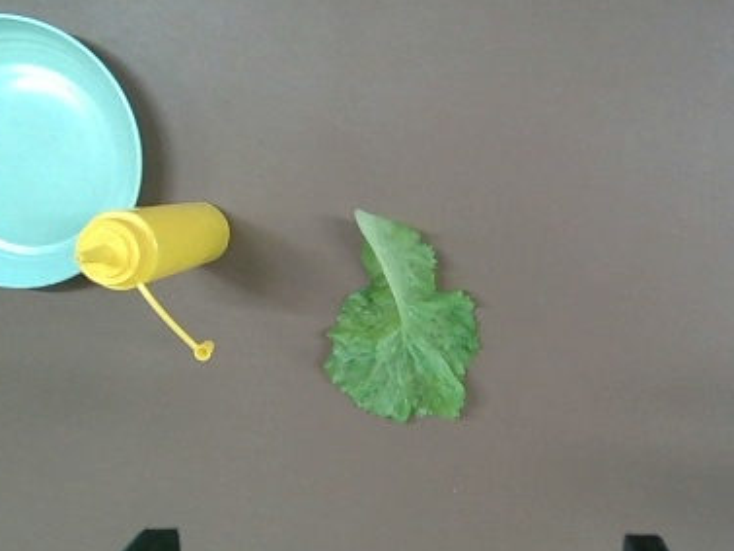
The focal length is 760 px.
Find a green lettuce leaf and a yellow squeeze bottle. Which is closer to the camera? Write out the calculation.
Green lettuce leaf: at (403, 337), depth ~ 56.7 cm
Yellow squeeze bottle: at (139, 246), depth ~ 43.6 cm
Depths: 43.6 < 56.7
Closer to the camera: yellow squeeze bottle
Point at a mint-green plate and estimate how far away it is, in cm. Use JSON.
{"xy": [6, 129], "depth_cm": 56.4}
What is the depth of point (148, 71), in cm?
56.0
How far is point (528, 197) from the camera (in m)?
0.569
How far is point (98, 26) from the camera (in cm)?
55.7
